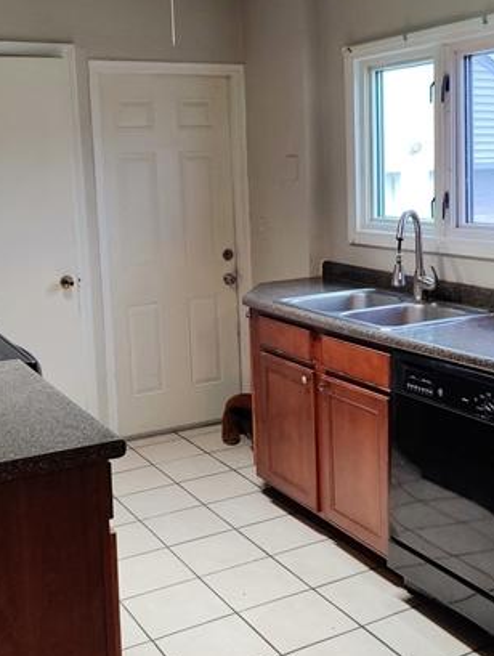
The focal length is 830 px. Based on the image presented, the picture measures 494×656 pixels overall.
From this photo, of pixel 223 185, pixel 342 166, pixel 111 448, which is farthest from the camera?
pixel 223 185

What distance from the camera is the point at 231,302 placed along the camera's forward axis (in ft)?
15.9

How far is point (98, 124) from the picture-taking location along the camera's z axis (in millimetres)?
4288

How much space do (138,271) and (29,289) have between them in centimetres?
59

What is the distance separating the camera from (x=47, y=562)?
1759 mm

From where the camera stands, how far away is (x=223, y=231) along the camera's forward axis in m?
4.77

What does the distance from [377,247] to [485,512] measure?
5.36 feet

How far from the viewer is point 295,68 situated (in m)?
4.11

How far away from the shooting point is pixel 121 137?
438 cm

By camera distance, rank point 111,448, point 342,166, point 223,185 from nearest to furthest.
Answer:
point 111,448 → point 342,166 → point 223,185

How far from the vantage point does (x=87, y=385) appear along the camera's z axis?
4480mm

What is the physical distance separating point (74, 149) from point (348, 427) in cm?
212

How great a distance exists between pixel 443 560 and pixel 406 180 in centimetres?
174

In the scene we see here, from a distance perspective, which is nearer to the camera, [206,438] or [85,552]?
[85,552]

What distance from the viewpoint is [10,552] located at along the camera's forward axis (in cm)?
172

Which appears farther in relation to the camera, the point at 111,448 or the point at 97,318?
the point at 97,318

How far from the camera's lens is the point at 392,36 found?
3512 millimetres

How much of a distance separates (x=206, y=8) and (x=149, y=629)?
318 cm

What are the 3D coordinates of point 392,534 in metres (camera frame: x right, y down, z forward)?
(0.50, 0.71, 2.90)

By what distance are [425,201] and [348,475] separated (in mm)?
1247

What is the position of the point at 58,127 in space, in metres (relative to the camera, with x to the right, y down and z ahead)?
(-0.95, -1.01, 4.19)

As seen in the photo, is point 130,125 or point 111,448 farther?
point 130,125

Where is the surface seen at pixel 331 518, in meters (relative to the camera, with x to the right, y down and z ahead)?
(0.33, 0.74, 3.31)
